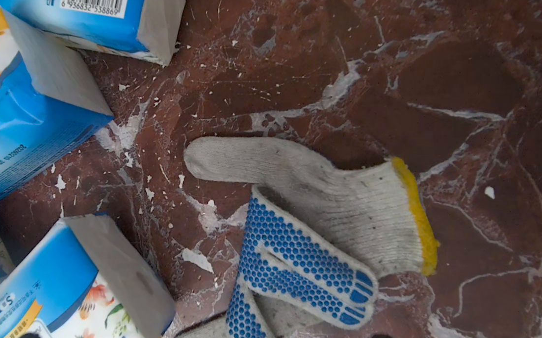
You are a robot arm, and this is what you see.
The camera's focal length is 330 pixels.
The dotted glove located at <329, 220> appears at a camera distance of 9.5 in.
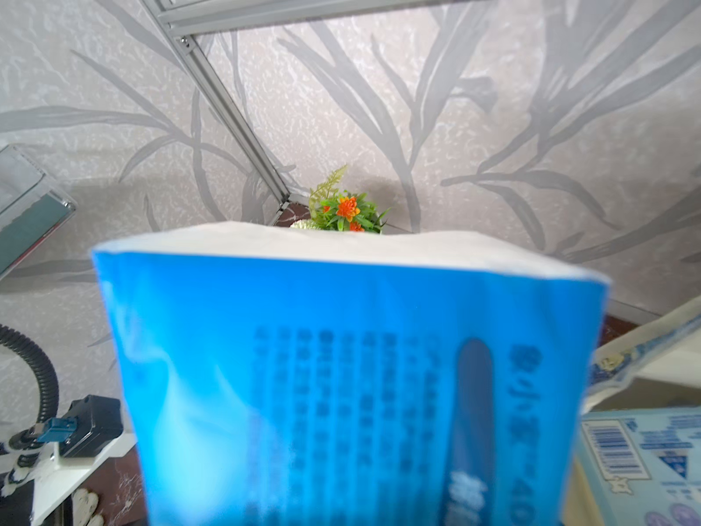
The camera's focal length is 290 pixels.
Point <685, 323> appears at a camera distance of 6.1 in.
